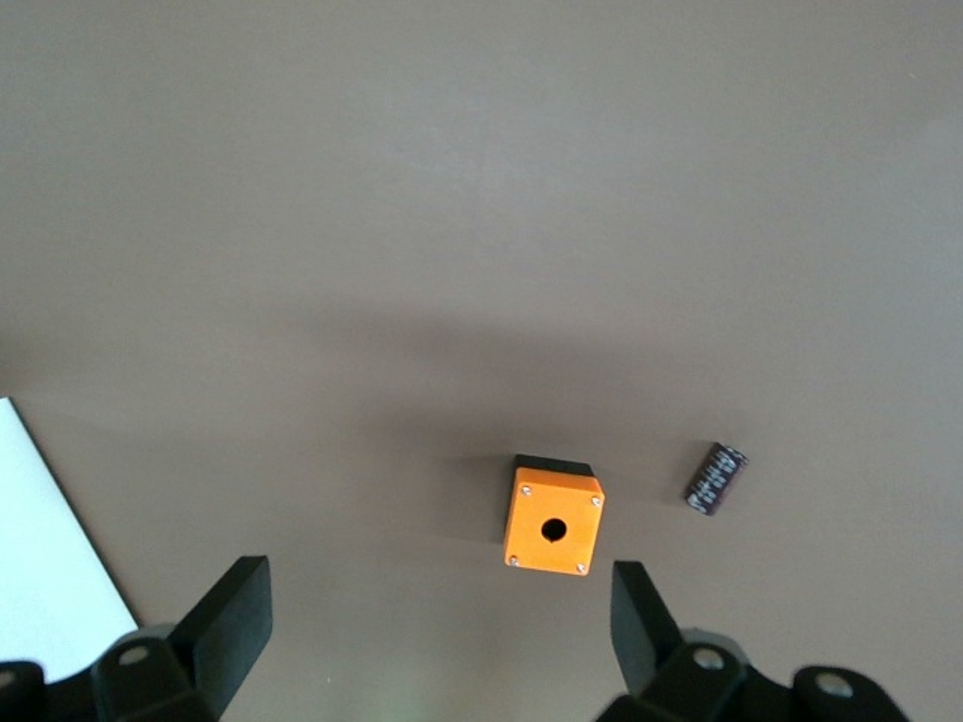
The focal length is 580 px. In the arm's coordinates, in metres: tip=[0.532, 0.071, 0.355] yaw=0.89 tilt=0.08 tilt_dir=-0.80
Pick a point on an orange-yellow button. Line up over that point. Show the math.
Orange-yellow button: pixel (557, 495)
Going straight down, the gripper lands at: (472, 351)
Error right in the picture ≈ 0.069 m
Error up in the picture ≈ -0.111 m
Picture right, in the arm's axes = (cos(yaw), sin(yaw)) = (cos(0.89), sin(0.89)) = (0.629, 0.777)
Picture up, in the arm's axes = (-sin(yaw), cos(yaw)) = (-0.777, 0.629)
Move = error right * picture right + error up * picture up = 0.069 * (0.629, 0.777) + (-0.111) * (-0.777, 0.629) = (0.130, -0.016) m
New position = tip + move = (0.532, 0.071) + (0.130, -0.016) = (0.662, 0.055) m
Length of the move = sqrt(0.130^2 + (-0.016)^2) = 0.131 m
Already lined up (within 0.02 m)? 0.131 >= 0.02, so no
